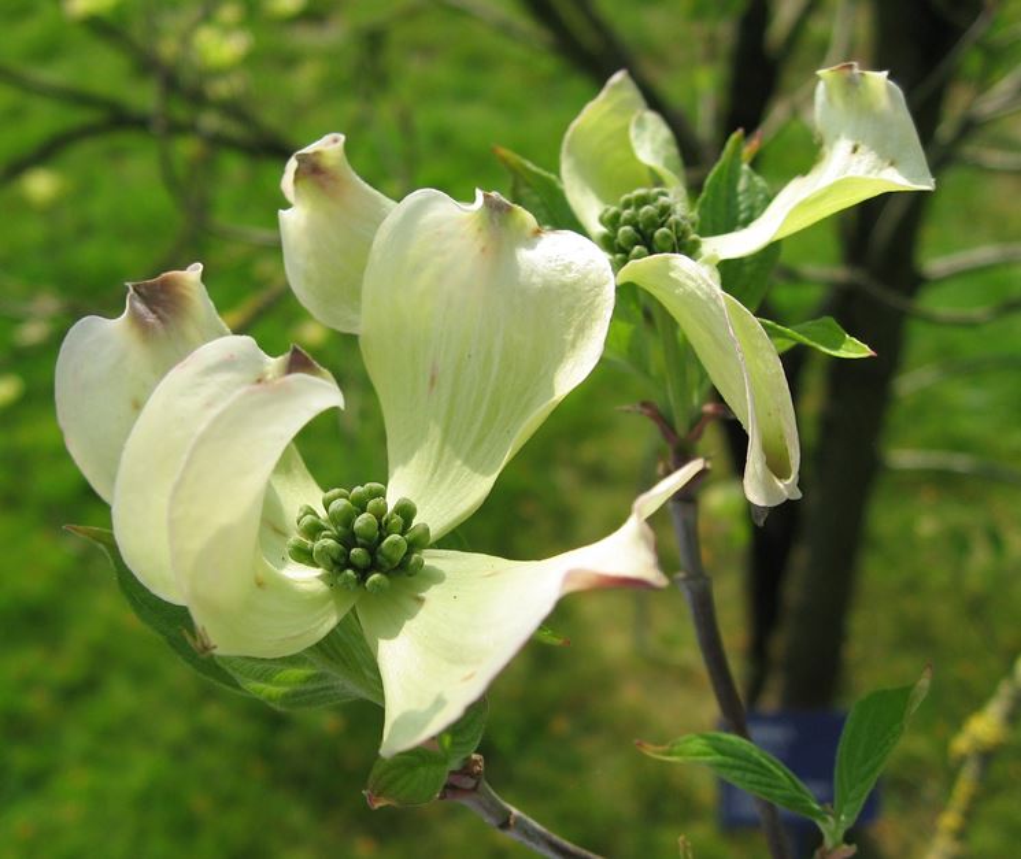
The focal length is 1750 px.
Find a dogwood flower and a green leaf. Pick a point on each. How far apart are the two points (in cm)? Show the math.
Dogwood flower: pixel (363, 541), depth ≈ 20.4 cm
Green leaf: pixel (743, 769), depth ≈ 21.0 cm
Offset across the image ≈ 5.3 cm
Depth offset = 21.0 - 20.4 = 0.6 cm
Straight-line distance = √(offset across the image² + depth offset²) = √(5.3² + 0.6²) = 5.3 cm
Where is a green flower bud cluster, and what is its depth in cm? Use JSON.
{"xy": [361, 539], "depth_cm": 20.4}
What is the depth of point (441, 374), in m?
0.203
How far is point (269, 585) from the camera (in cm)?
19.0
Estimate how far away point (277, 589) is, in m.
0.192
